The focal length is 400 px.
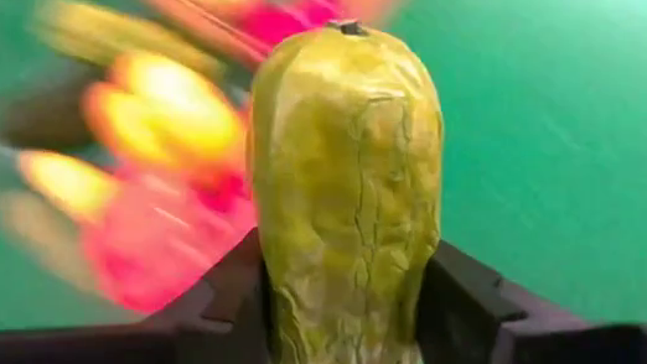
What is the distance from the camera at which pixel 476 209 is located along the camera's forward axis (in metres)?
0.29

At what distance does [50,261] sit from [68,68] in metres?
0.14

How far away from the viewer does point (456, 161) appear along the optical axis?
300 millimetres

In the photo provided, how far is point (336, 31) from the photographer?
0.08 meters

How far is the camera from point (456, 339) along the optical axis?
0.237 ft

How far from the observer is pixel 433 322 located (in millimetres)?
82

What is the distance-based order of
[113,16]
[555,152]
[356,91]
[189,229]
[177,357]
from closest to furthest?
[177,357], [356,91], [189,229], [113,16], [555,152]

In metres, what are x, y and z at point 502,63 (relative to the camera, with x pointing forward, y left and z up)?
(0.312, -0.138, 0.091)

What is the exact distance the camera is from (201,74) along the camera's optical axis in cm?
27.4

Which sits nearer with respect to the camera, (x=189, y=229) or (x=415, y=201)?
(x=415, y=201)

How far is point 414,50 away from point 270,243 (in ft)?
0.91

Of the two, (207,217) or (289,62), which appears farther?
(207,217)

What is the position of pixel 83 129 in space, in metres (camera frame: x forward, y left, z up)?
(0.282, 0.173, 0.038)

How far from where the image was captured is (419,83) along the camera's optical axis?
78mm

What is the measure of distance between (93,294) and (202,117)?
16.3 cm

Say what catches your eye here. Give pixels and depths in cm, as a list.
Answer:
- wrinkled yellow-green vegetable (346,176): 7.5 cm

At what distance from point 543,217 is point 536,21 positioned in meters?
0.15

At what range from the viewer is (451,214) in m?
0.29
